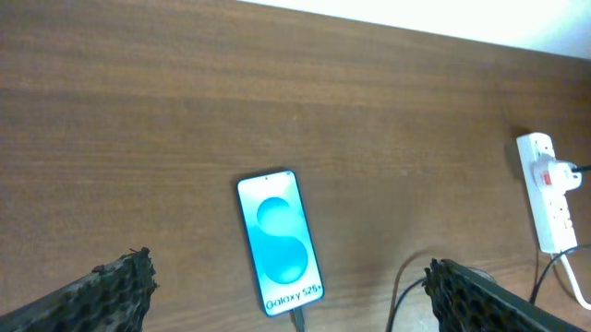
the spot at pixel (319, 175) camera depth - 396 mm
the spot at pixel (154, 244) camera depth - 315 mm
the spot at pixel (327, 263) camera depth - 374 mm
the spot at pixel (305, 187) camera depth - 386 mm
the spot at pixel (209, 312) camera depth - 318 mm
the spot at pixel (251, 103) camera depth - 385 mm
